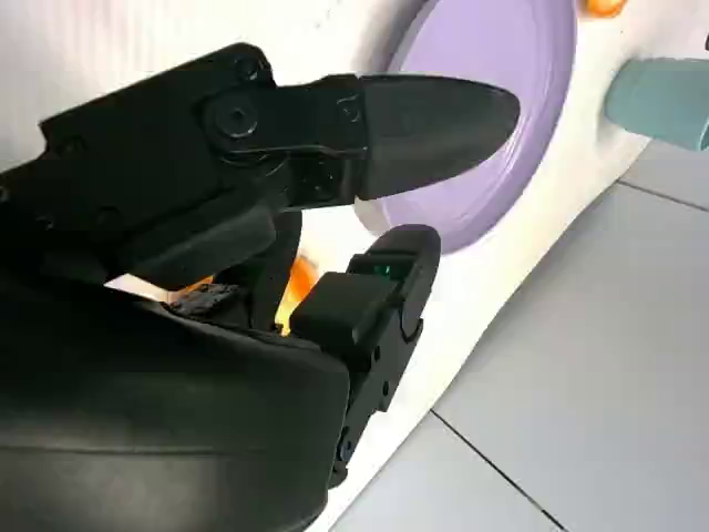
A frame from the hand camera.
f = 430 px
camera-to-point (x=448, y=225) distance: 330 millimetres
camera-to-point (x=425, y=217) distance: 309 millimetres
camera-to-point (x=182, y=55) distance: 169 millimetres
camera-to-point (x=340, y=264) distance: 289 millimetres
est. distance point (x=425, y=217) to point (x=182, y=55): 190 millimetres
